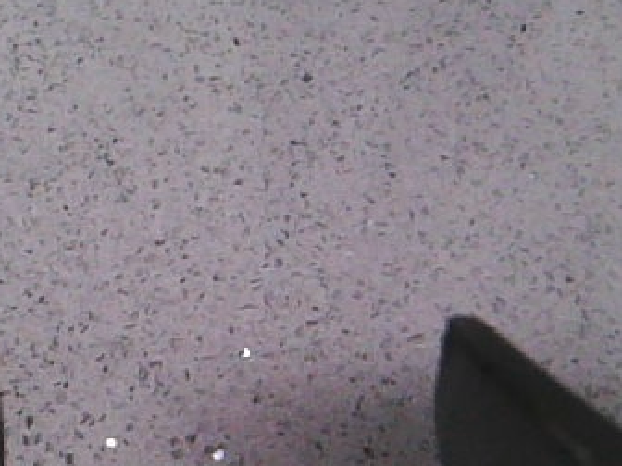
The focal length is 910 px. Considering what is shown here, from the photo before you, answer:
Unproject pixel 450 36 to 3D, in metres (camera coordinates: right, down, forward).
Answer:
(0.045, -0.064, 0.299)

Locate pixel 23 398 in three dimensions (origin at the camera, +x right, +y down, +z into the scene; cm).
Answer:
(-7.6, 4.4, 24.1)

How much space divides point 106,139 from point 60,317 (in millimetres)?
58

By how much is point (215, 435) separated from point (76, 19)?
0.471 ft

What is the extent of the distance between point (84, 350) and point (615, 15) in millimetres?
199

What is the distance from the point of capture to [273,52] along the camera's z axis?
29.2cm

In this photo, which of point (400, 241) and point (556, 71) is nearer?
point (400, 241)

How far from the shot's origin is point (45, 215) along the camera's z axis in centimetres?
26.3

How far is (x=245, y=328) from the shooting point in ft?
0.831

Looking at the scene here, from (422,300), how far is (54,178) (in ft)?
0.371

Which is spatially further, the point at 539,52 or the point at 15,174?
the point at 539,52

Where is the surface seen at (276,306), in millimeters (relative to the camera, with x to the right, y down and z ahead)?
(-10, 20, 257)

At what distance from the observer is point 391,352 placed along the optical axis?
25.4 cm

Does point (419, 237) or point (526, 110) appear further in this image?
point (526, 110)

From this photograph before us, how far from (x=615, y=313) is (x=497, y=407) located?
0.581 ft

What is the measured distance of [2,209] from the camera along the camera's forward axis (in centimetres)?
26.3

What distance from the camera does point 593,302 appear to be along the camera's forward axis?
10.39 inches

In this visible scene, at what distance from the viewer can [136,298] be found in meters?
0.255

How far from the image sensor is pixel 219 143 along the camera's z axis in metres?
0.277

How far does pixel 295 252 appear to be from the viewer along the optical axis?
0.263 metres

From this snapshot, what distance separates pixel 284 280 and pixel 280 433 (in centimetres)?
4.2
